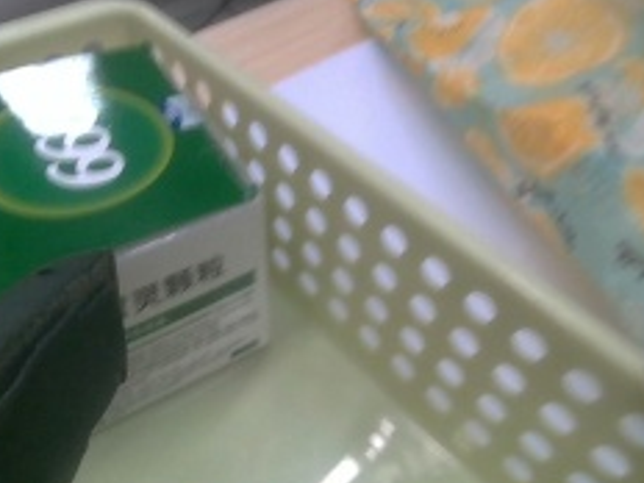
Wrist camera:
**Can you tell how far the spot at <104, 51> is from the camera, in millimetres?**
201 mm from the camera.

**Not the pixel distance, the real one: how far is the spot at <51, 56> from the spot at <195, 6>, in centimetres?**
I'd say 163 cm.

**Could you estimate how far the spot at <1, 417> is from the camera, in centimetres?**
Somewhere near 6 cm.

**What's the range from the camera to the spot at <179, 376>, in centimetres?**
20 cm from the camera.

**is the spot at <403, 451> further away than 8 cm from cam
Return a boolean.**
True

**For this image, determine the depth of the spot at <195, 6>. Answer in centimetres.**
About 170 cm from the camera.

